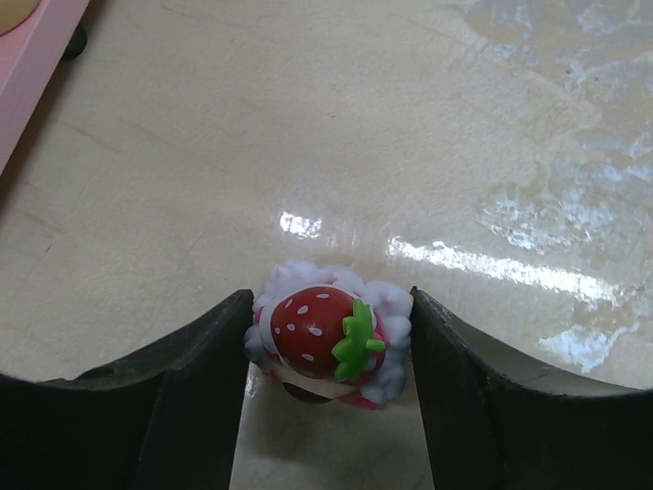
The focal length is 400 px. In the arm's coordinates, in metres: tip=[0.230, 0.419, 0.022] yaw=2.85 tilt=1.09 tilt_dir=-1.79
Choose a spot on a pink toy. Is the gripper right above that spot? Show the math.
Pink toy: at (330, 334)
Where the gripper would land: (330, 299)
Error right in the image ~ 0.006 m
Error up in the image ~ -0.013 m
Image right, in the arm's axes = (cos(yaw), sin(yaw)) = (cos(2.85), sin(2.85)) = (-0.958, 0.287)
Image up, in the arm's axes = (-sin(yaw), cos(yaw)) = (-0.287, -0.958)
Move = error right * image right + error up * image up = 0.006 * (-0.958, 0.287) + (-0.013) * (-0.287, -0.958) = (-0.002, 0.014) m
Goal = tip + move = (0.230, 0.419) + (-0.002, 0.014) = (0.228, 0.433) m
Distance to move = sqrt((-0.002)**2 + 0.014**2) = 0.014 m
Lined up (within 0.02 m)? 0.014 < 0.02, so yes
